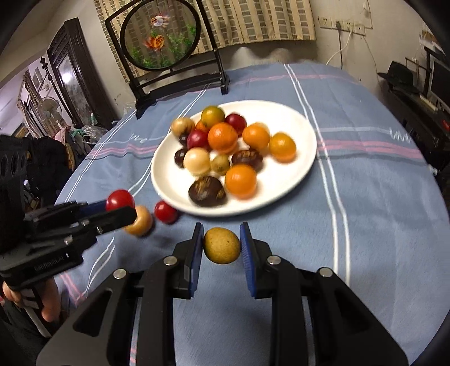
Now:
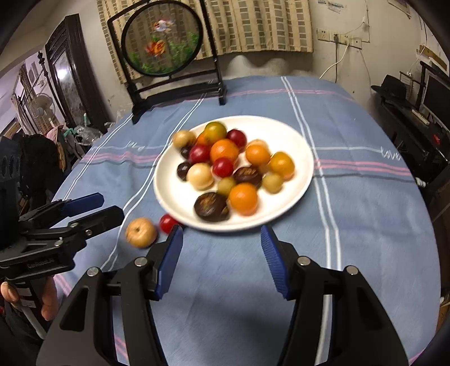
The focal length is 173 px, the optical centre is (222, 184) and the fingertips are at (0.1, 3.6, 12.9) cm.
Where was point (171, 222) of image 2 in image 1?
[165, 208]
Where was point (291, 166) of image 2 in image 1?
[292, 146]
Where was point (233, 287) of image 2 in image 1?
[228, 276]
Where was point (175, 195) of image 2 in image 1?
[171, 181]
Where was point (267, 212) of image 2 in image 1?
[266, 195]
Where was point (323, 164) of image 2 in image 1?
[328, 145]
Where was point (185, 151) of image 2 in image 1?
[184, 138]
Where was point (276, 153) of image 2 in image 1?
[276, 134]
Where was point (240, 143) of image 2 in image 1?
[238, 127]
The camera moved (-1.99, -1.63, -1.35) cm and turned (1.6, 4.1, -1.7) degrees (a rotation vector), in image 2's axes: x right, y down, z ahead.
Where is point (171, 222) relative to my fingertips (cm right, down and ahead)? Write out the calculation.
In image 1: (165, 208)
Lens distortion: small
Corrected for the turn = (165, 208) rotated by (-1.6, -4.1, 1.7) degrees = (150, 212)
Shift in x = 150 − 171 = -21 px
Pixels from centre = 150 − 222 = -72 px
Depth = (focal length × move right − pixels from centre × move ahead) / shift = (173 × (-1.99) − (-72) × (-1.35)) / (-21) = (-344.27 − 97.2) / (-21) = -441.47 / (-21) = 21.0 cm
Right of the camera ≈ -6.6 cm
Down from the camera ≈ 4.9 cm
Offset = (right, down, depth) − fingertips = (-6.6, 4.9, 21.0) − (0.1, 3.6, 12.9) = (-6.7, 1.3, 8.1) cm
Would closing now pinch that exact spot? no
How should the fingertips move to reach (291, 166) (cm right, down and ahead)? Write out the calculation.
In image 1: (292, 146)
Lens distortion: small
Corrected for the turn = (292, 146) rotated by (-1.6, -4.1, 1.7) degrees = (279, 154)
Shift in x = 279 − 291 = -12 px
Pixels from centre = 279 − 222 = 57 px
Depth = (focal length × move right − pixels from centre × move ahead) / shift = (173 × (-1.99) − 57 × (-1.35)) / (-12) = (-344.27 − (-76.95)) / (-12) = -267.32 / (-12) = 22.3 cm
Right of the camera ≈ 9.3 cm
Down from the camera ≈ -2.4 cm
Offset = (right, down, depth) − fingertips = (9.3, -2.4, 22.3) − (0.1, 3.6, 12.9) = (9.2, -6.0, 9.4) cm
Would closing now pinch that exact spot? no
